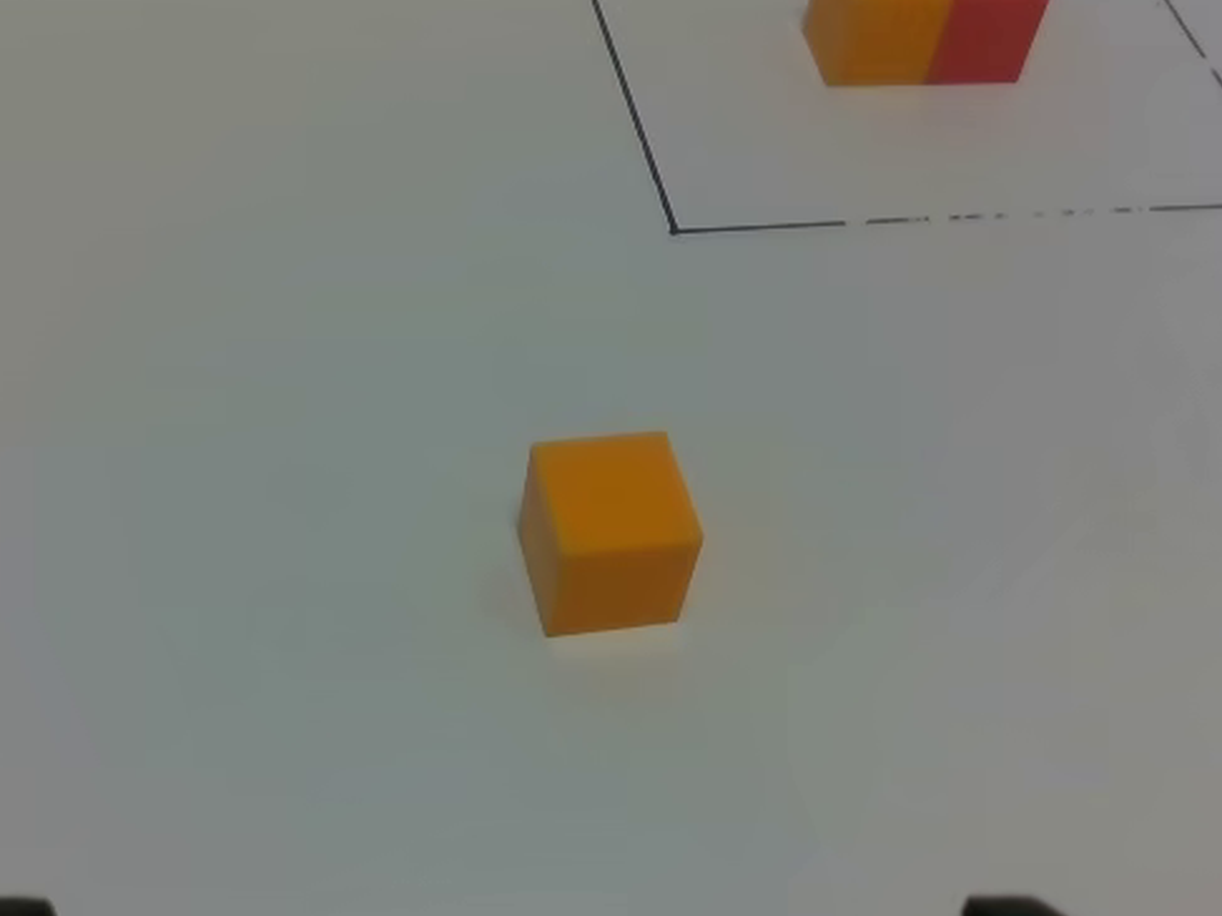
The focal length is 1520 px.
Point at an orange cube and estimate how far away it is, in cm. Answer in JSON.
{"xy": [608, 528], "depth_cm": 39.6}
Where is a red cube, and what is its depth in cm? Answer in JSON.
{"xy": [999, 1], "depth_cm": 56.2}
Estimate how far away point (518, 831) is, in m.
0.38
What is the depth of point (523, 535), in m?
0.43
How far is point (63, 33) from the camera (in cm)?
57.5
